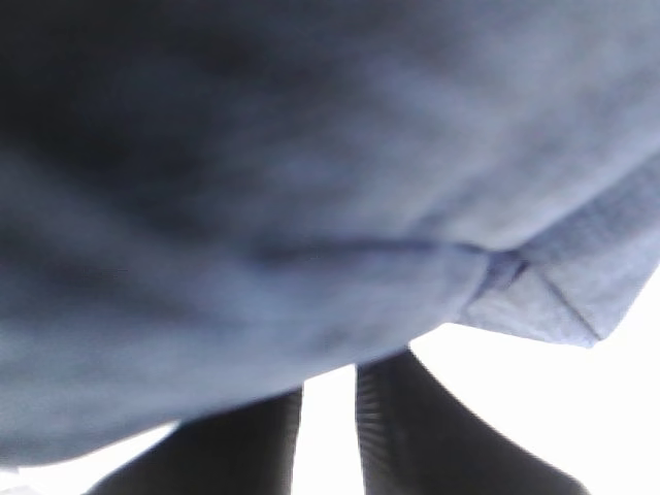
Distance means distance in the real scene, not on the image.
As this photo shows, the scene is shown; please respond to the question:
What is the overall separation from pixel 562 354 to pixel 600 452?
0.090 feet

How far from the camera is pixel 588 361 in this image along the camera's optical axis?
5.78 inches

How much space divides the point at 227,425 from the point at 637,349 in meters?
0.121

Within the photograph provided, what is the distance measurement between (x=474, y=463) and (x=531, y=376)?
0.345 feet

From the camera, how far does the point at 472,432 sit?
0.068 metres

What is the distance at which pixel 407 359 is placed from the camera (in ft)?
0.296

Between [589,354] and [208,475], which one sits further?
[589,354]

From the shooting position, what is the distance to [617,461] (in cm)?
13.9

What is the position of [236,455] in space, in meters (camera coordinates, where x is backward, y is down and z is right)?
(-0.064, 0.028, -0.012)

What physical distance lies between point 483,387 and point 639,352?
46 millimetres

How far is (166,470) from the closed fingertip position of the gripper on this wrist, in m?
0.065

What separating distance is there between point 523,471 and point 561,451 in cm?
10.6

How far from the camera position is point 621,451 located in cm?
13.9

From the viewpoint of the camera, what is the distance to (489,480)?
0.186ft

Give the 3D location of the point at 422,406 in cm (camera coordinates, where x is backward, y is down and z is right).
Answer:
(-7.6, 2.7, 1.3)

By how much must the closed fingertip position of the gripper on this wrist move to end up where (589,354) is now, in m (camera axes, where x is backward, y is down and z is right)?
(-0.026, 0.011, 0.075)

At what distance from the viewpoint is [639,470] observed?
0.136m

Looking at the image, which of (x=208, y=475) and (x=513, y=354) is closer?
(x=208, y=475)

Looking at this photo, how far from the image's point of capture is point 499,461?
0.061m

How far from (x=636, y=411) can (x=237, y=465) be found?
12.3cm

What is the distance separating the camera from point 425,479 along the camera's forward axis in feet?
0.207

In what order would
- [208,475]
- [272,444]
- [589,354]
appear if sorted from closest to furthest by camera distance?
[208,475]
[272,444]
[589,354]

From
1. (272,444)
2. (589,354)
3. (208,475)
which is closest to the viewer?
(208,475)

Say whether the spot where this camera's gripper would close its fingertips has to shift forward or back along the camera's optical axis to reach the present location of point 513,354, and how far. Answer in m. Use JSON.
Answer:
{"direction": "forward", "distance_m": 0.038}

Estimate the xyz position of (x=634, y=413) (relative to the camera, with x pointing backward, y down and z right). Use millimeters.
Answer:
(-139, 50, 82)
